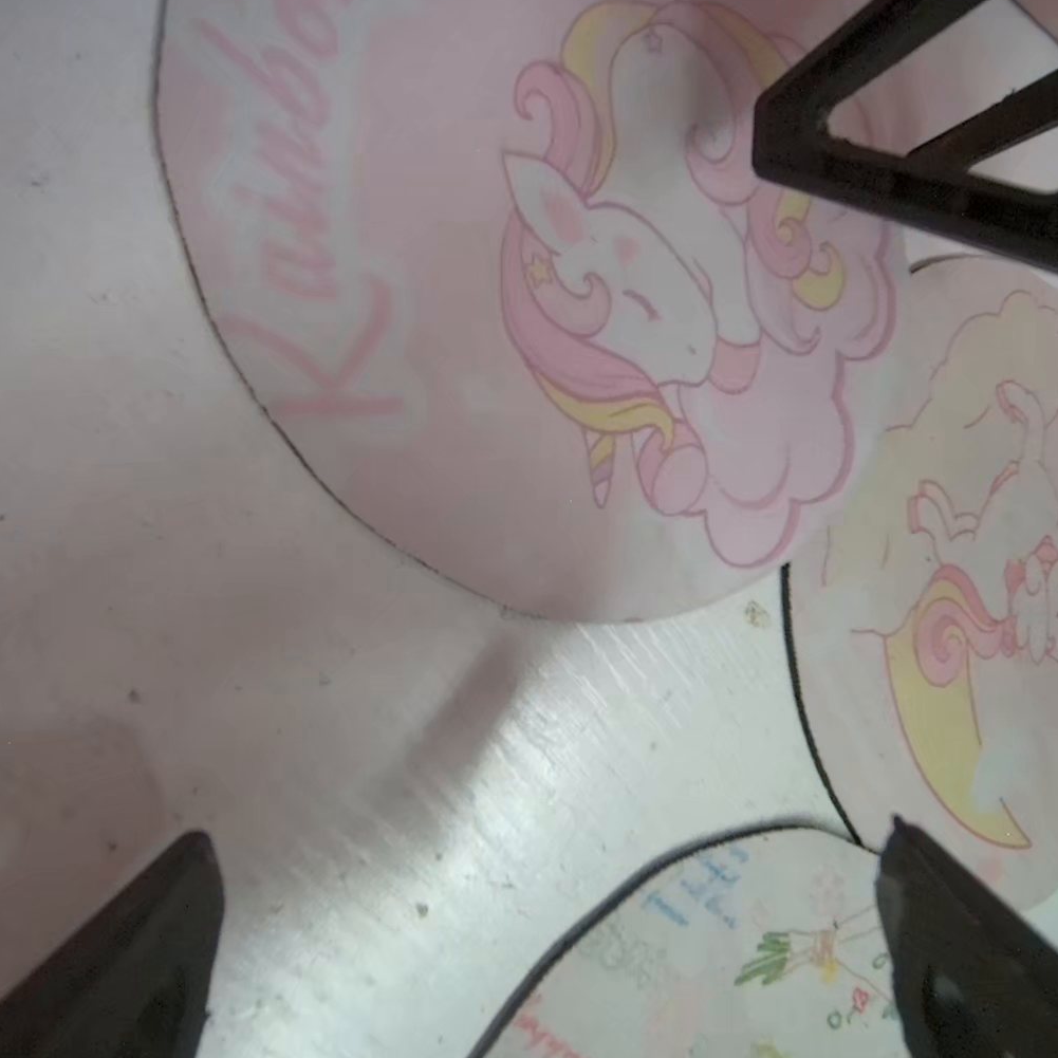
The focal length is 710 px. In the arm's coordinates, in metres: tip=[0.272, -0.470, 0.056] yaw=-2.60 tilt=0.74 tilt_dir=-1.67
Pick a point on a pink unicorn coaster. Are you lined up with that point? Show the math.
Pink unicorn coaster: at (458, 233)
Where the gripper would land, going straight down: (436, 788)
Offset right in the image ≈ 0.003 m
Offset up in the image ≈ 0.098 m
Image right, in the arm's axes = (cos(yaw), sin(yaw)) = (cos(-2.60), sin(-2.60)) = (-0.857, -0.516)
Image up, in the arm's axes = (-sin(yaw), cos(yaw)) = (0.516, -0.857)
Move = offset right * image right + offset up * image up = 0.003 * (-0.857, -0.516) + 0.098 * (0.516, -0.857) = (0.048, -0.086) m
Goal = tip + move = (0.272, -0.470) + (0.048, -0.086) = (0.320, -0.556) m
Distance to move = sqrt(0.048^2 + (-0.086)^2) = 0.098 m
Lined up (within 0.02 m)? 0.098 >= 0.02, so no
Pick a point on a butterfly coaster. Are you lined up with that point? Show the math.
Butterfly coaster: at (711, 981)
Where the gripper would land, going straight down: (436, 788)
Offset right in the image ≈ 0.063 m
Offset up in the image ≈ -0.047 m
Image right, in the arm's axes = (cos(yaw), sin(yaw)) = (cos(-2.60), sin(-2.60)) = (-0.857, -0.516)
Image up, in the arm's axes = (-sin(yaw), cos(yaw)) = (0.516, -0.857)
Move = offset right * image right + offset up * image up = 0.063 * (-0.857, -0.516) + (-0.047) * (0.516, -0.857) = (-0.078, 0.008) m
Goal = tip + move = (0.272, -0.470) + (-0.078, 0.008) = (0.194, -0.462) m
Distance to move = sqrt((-0.078)^2 + 0.008^2) = 0.078 m
Lined up (within 0.02 m)? 0.078 >= 0.02, so no
